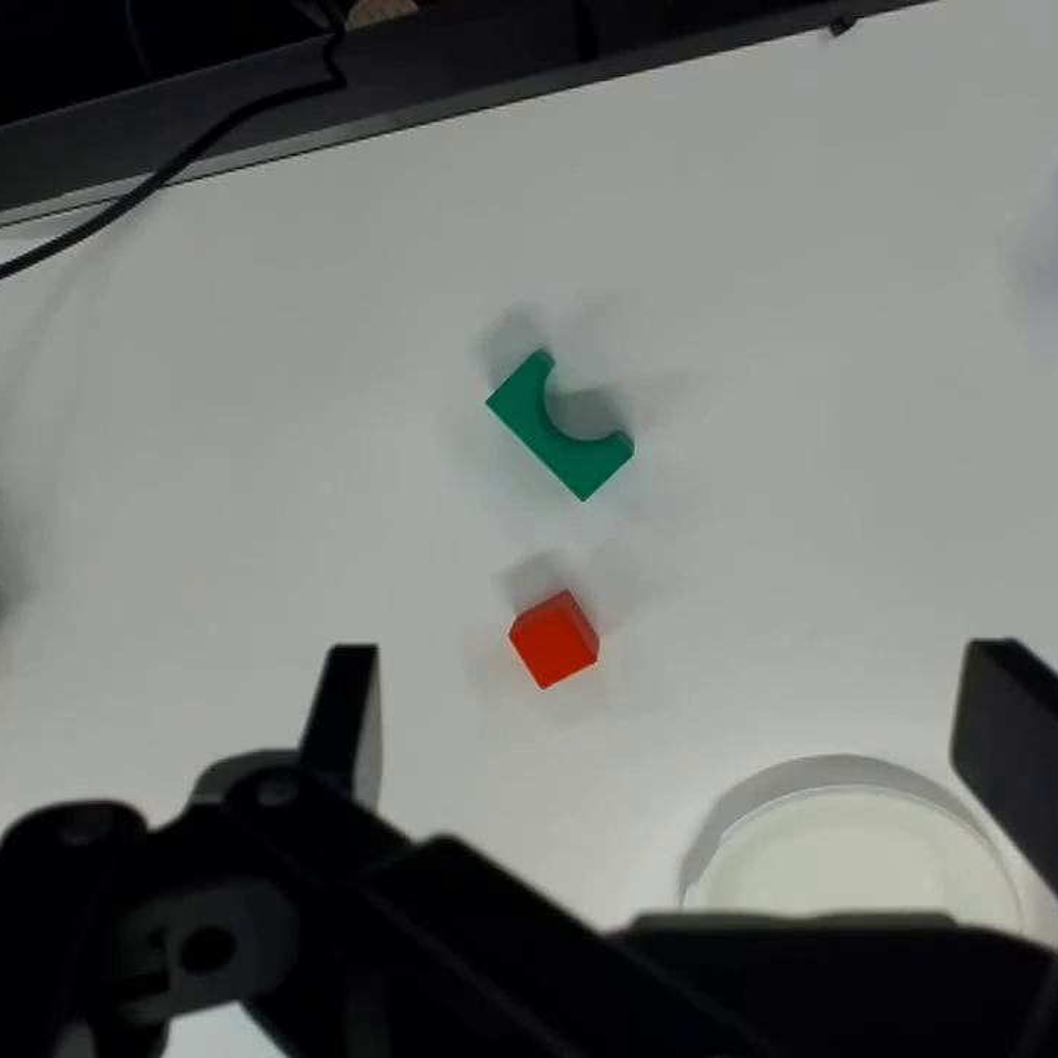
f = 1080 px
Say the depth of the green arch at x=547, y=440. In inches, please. about 17.9 inches
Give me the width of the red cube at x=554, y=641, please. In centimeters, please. about 3.6 centimeters
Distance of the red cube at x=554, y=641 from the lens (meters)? about 0.474 meters
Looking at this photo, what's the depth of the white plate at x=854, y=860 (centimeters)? about 49.9 centimeters
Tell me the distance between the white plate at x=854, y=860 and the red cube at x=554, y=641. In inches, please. about 6.9 inches
